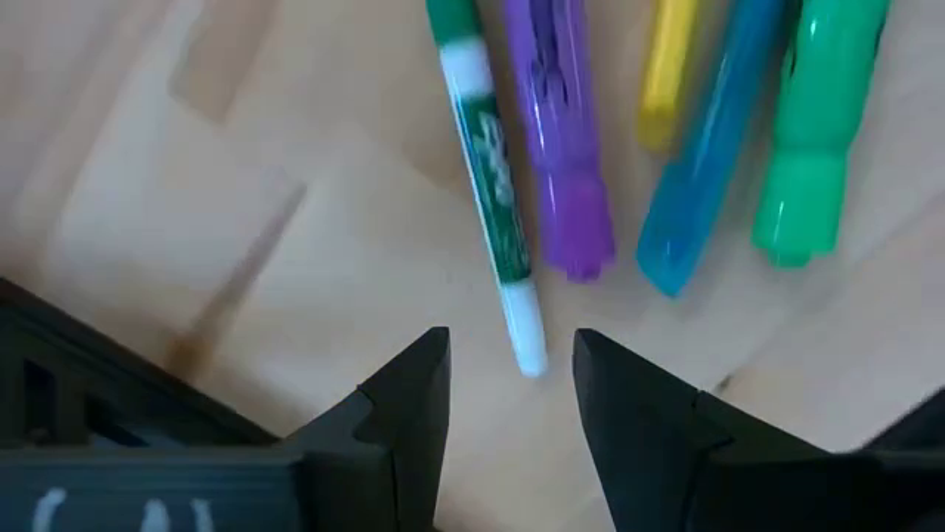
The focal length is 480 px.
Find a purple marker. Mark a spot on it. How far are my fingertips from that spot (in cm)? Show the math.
Where the fingertips would meet: pixel (520, 354), depth ≈ 11.0 cm
Purple marker: pixel (588, 249), depth ≈ 12.6 cm
Forward = object depth − fingertip depth = 12.6 − 11.0 = 1.6 cm
Right of the fingertips ≈ 1.9 cm
Down from the fingertips ≈ -2.5 cm
Straight-line distance = √(forward² + right² + down²) = √(1.6² + 1.9² + (-2.5)²) = 3.5 cm
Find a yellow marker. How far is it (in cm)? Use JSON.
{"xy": [660, 96], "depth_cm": 11.4}
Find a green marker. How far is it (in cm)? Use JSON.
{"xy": [834, 46], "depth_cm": 9.9}
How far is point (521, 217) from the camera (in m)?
0.136
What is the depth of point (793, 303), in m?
0.141
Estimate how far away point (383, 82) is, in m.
0.124
